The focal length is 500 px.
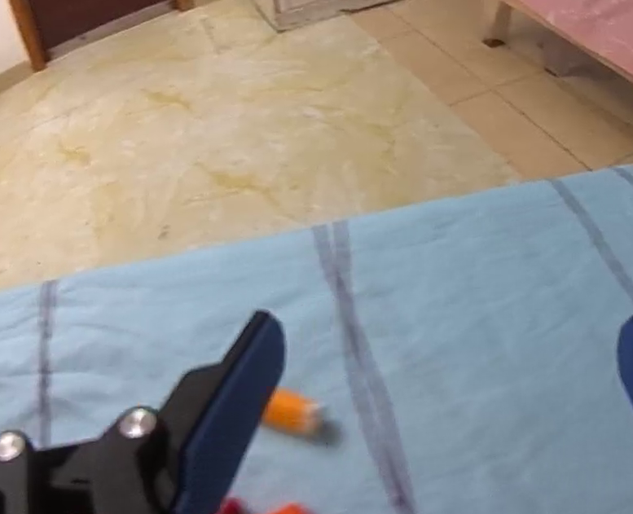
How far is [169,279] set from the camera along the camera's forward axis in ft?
1.039

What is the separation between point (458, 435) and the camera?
23.5cm

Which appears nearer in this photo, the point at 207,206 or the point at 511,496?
the point at 511,496

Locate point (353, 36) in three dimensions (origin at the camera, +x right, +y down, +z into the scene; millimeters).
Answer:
(121, -896, 1918)

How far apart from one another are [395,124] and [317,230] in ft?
4.313

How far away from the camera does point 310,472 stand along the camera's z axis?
23.5 cm

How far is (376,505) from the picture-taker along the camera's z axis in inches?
8.68

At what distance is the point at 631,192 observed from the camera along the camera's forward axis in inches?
11.98

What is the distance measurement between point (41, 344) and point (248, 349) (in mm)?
265

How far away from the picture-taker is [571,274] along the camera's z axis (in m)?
0.276

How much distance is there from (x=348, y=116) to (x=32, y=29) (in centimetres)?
175.0

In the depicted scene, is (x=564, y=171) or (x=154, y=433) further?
(x=564, y=171)

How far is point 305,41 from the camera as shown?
1939 mm

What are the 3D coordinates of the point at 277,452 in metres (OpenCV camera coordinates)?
(-0.024, 0.099, 0.244)

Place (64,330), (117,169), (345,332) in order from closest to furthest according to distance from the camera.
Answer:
(345,332) < (64,330) < (117,169)

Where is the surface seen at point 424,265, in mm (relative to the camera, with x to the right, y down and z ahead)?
(65, 5, 299)

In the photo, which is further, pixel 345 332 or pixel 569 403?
pixel 345 332

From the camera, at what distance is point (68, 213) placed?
1.511m

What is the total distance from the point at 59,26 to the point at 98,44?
24.5cm

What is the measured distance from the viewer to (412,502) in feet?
0.717

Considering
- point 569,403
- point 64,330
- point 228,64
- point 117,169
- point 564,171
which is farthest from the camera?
point 228,64

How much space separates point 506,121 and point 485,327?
1409 mm

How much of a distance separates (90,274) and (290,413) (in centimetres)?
18.1
